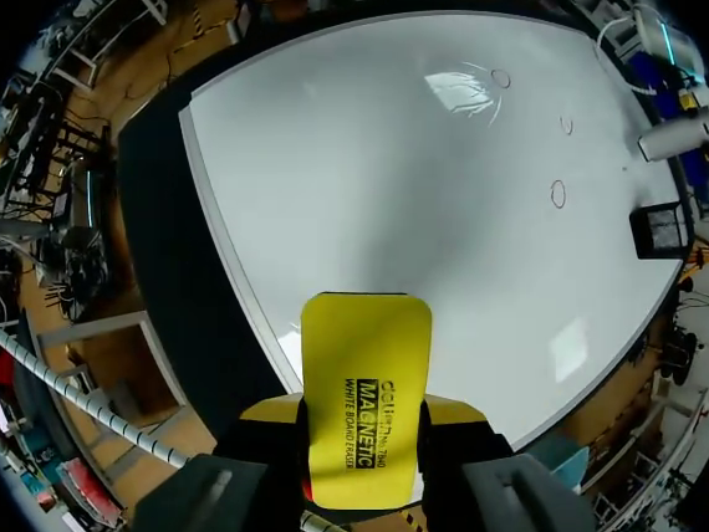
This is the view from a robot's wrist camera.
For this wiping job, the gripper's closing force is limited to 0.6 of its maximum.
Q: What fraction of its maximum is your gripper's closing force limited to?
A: 0.6 of maximum
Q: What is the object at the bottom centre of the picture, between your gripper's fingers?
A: a whiteboard eraser
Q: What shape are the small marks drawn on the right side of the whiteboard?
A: small loops or ovals
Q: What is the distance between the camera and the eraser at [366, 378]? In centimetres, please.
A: approximately 8.6 cm
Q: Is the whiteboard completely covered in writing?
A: No, it is mostly blank with only a few small marks.
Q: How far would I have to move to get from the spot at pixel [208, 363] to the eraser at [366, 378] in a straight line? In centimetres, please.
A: approximately 22.3 cm
